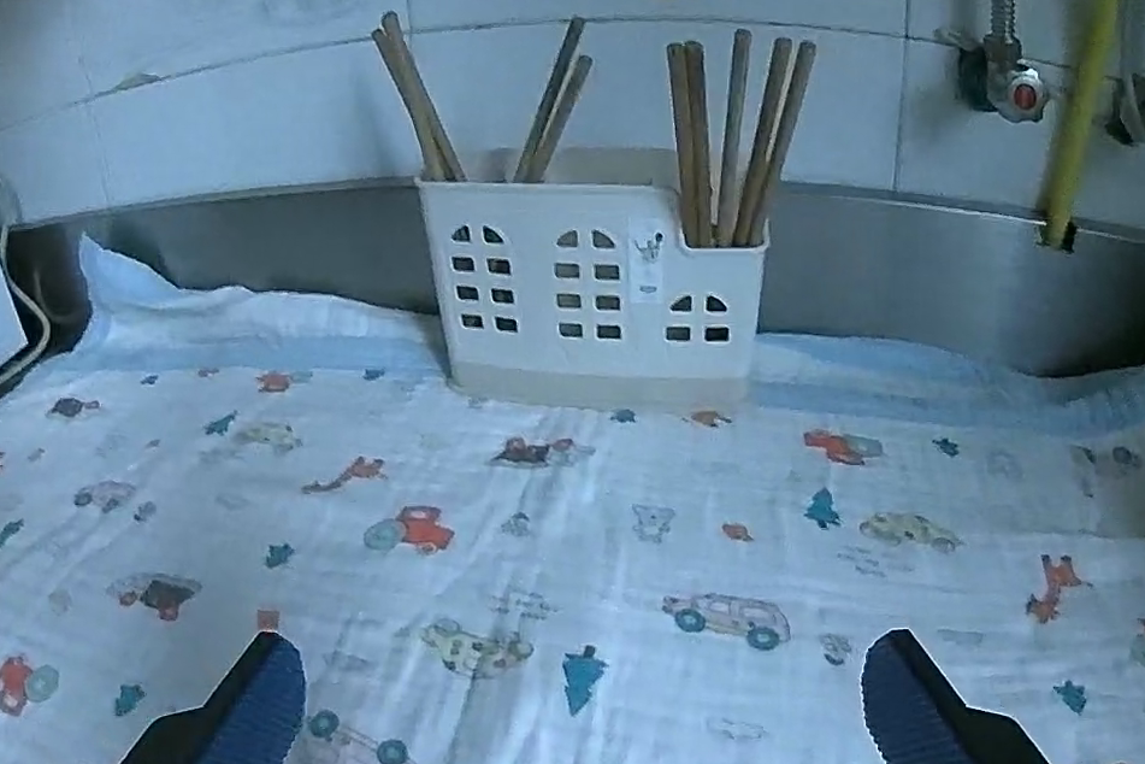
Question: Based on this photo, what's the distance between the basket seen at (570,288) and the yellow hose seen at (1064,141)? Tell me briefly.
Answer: approx 351 millimeters

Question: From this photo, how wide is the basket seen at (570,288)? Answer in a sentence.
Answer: I'd say 188 millimeters.

